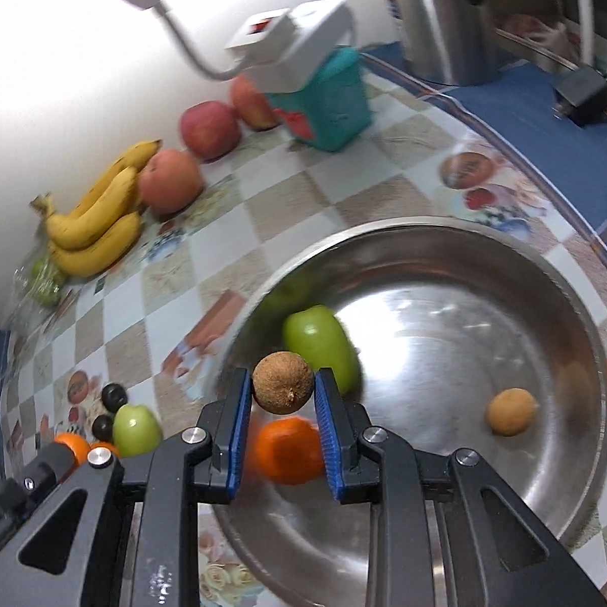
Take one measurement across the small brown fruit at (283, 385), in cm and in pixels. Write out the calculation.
True span ≈ 2.5 cm
Opposite edges: (283, 351), (283, 415)
Span in pixels = 415 - 351 = 64 px
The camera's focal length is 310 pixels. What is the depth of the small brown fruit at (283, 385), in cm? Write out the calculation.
Depth = focal length × true span / span in pixels = 310 × 2.5 / 64 = 12.1 cm
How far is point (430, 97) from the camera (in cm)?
24.6
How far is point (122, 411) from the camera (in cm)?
20.3
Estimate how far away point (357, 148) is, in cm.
25.4
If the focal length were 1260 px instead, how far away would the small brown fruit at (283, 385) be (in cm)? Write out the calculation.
Depth = focal length × true span / span in pixels = 1260 × 2.5 / 64 = 49.2 cm
